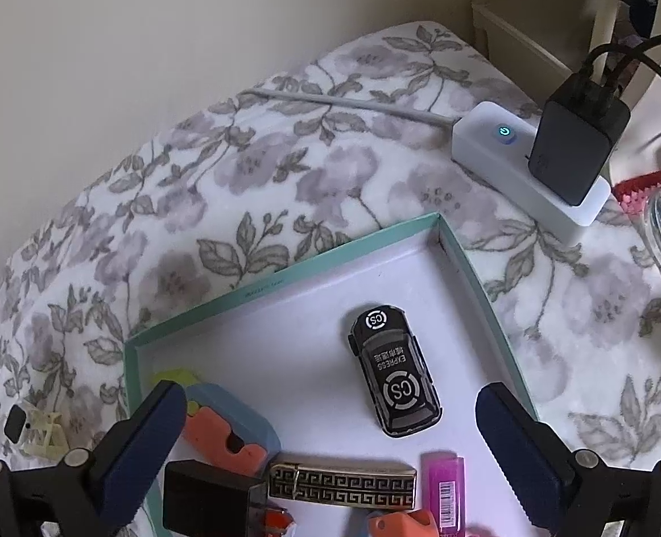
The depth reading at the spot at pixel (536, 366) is 6.8 inches.
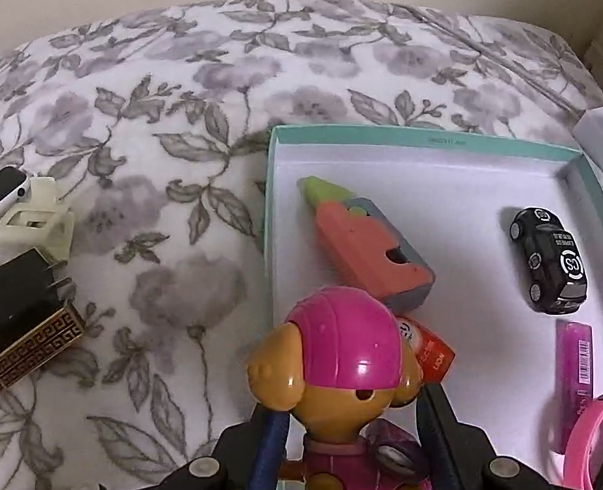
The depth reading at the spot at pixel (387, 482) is 3.3 inches.
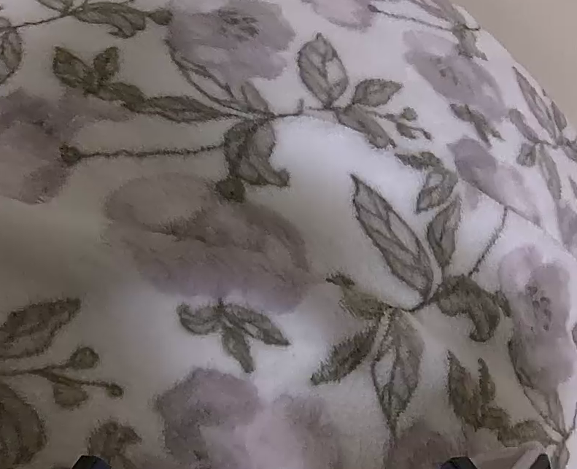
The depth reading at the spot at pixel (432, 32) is 10.4 inches.
